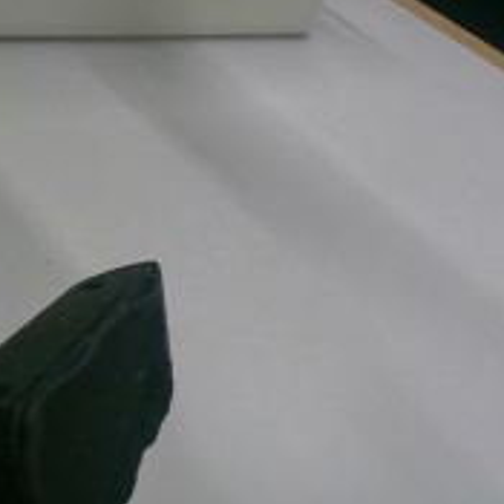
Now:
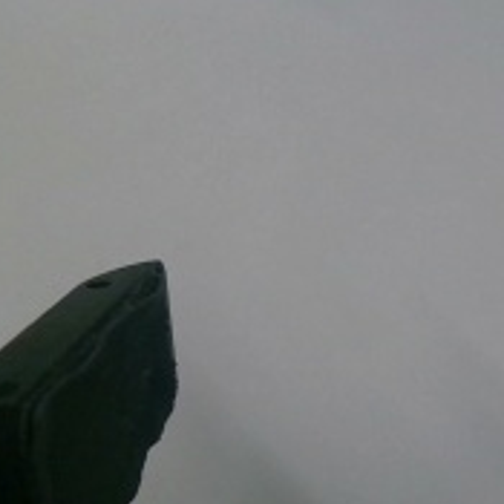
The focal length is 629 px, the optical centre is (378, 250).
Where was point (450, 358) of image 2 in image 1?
[440, 448]
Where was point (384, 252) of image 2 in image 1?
[384, 351]
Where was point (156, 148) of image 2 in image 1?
[190, 254]
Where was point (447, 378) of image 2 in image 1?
[437, 466]
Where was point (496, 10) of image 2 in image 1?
[485, 129]
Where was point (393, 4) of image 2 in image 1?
[394, 124]
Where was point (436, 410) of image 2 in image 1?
[427, 495]
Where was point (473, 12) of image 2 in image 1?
[465, 132]
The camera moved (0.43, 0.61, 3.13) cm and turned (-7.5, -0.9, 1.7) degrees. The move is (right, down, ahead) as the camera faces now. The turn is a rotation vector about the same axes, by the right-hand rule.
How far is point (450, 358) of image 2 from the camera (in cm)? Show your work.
Same point in image 1: (440, 448)
Lens distortion: small
With the camera's turn undone = (440, 448) rotated by (7.5, 0.9, -1.7) degrees = (452, 359)
Parallax in x = 452 - 450 = 2 px, too small to triangulate
Estimated depth ~ 17.5 cm
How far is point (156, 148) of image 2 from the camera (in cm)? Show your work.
Same point in image 1: (190, 254)
Lens distortion: small
With the camera's turn undone = (190, 254) rotated by (7.5, 0.9, -1.7) degrees = (198, 177)
Parallax in x = 198 - 156 = 42 px
Pixels from centre = 198 - 378 = -180 px
Depth = (focal length * move right - pixels from centre * move ahead) / parallax = (629 * 0.43 - (-180) * 3.13) / 42 = (270.47 - (-563.4)) / 42 = 833.87 / 42 = 19.9 cm
